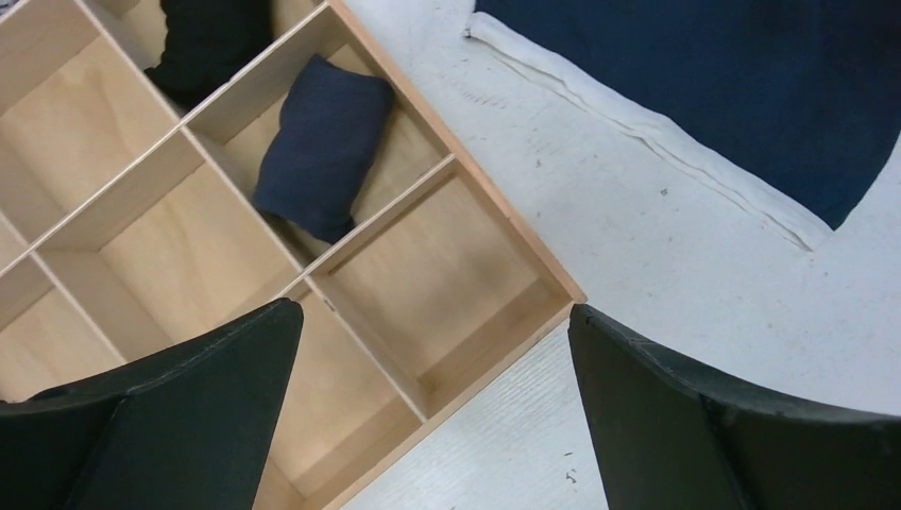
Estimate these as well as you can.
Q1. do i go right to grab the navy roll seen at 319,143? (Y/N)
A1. N

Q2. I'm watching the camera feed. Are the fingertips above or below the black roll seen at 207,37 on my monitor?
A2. below

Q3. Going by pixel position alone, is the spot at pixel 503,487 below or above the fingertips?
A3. below

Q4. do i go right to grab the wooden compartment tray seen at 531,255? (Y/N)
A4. Y

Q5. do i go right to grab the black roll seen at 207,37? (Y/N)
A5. N

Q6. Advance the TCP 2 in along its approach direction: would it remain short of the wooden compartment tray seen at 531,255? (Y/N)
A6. Y

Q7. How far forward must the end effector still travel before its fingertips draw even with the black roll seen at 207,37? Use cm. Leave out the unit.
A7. 19.2

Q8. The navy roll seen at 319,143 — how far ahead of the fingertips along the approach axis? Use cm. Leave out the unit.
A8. 13.0

